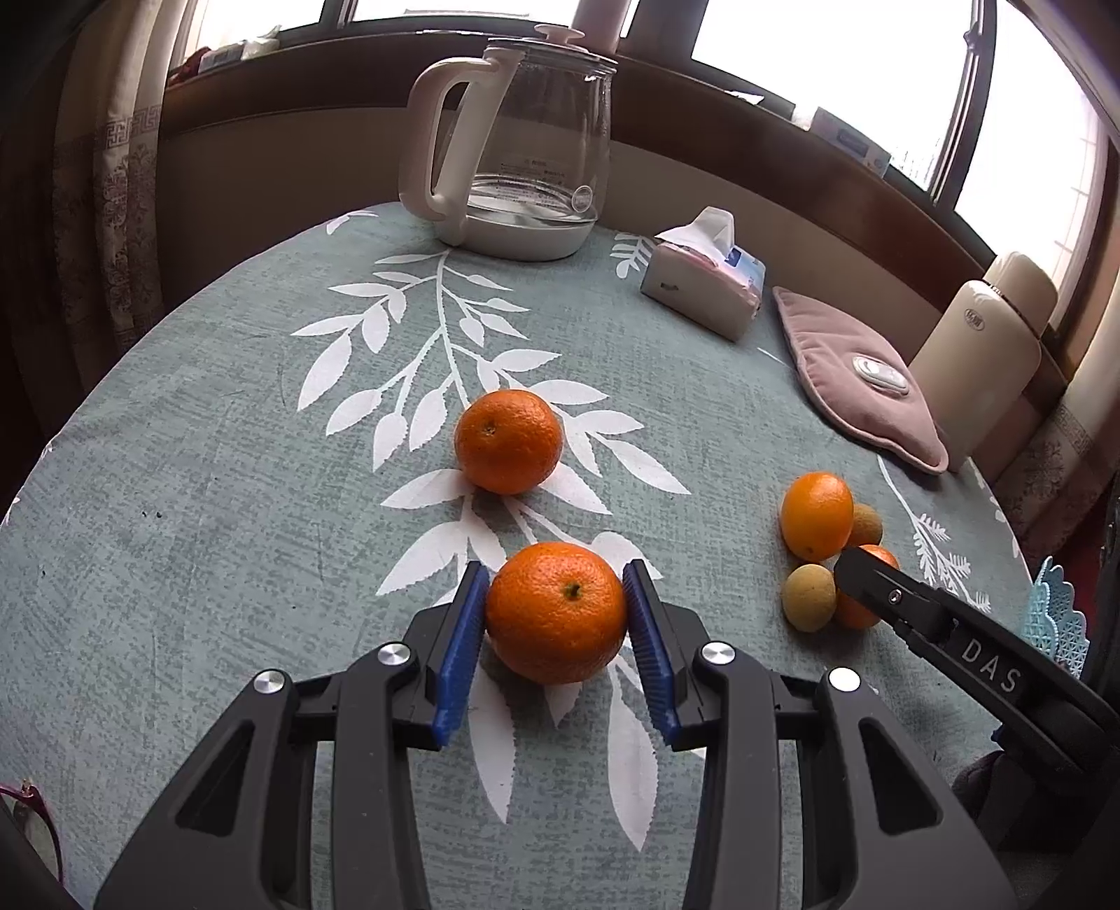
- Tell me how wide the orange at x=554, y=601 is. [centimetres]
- ~3.6 cm
